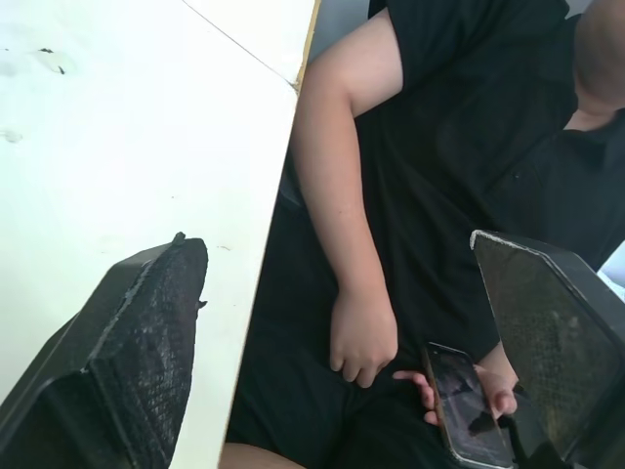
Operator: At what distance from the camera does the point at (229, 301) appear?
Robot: The distance from the camera to the point at (229, 301) is 0.192 meters.
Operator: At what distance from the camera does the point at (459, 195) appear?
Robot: The distance from the camera to the point at (459, 195) is 0.488 meters.
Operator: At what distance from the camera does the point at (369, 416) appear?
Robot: The distance from the camera to the point at (369, 416) is 0.499 meters.
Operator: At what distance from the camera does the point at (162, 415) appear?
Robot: The distance from the camera to the point at (162, 415) is 0.070 meters.
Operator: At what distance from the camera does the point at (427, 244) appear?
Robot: The distance from the camera to the point at (427, 244) is 0.514 meters.
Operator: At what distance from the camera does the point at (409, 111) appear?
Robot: The distance from the camera to the point at (409, 111) is 0.495 meters.
